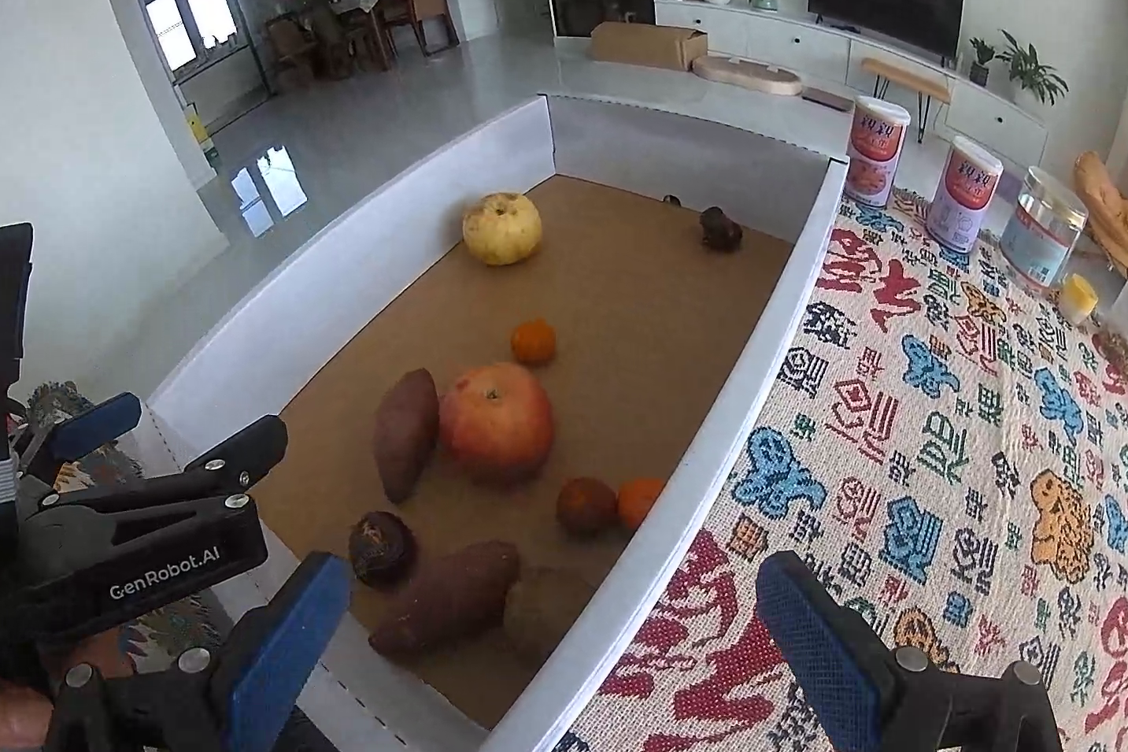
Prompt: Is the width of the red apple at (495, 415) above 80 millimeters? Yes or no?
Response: No.

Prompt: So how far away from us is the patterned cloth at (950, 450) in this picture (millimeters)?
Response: 251 millimeters.

